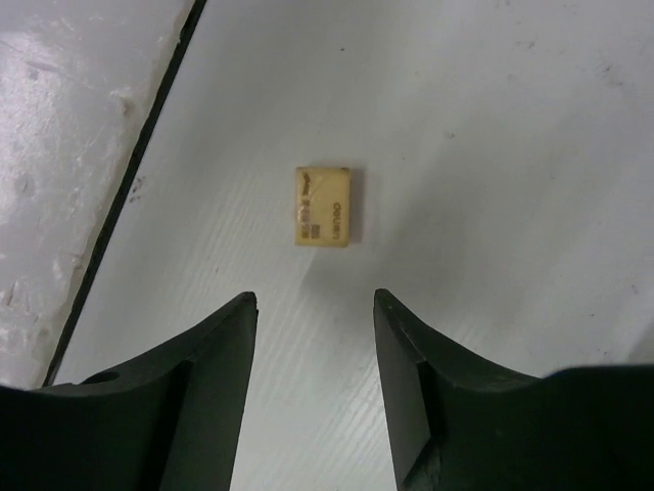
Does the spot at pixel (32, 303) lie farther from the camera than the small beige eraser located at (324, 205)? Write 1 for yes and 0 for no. 1
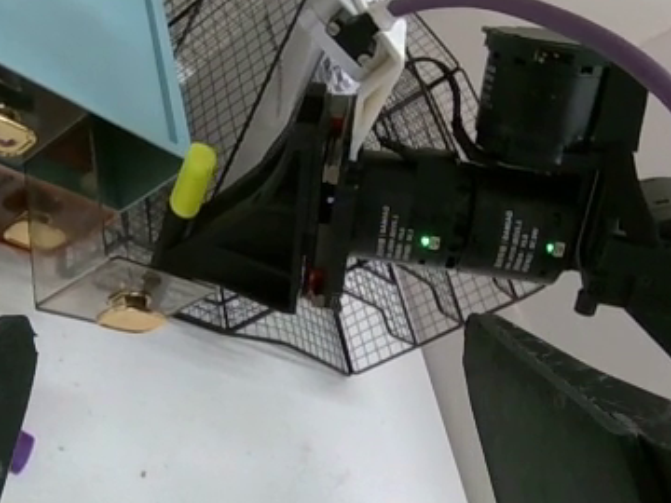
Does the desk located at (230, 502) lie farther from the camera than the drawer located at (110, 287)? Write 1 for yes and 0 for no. 1
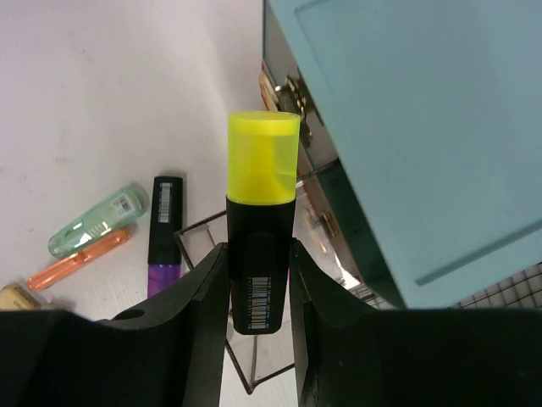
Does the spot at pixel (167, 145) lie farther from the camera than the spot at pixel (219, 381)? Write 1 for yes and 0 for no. 1
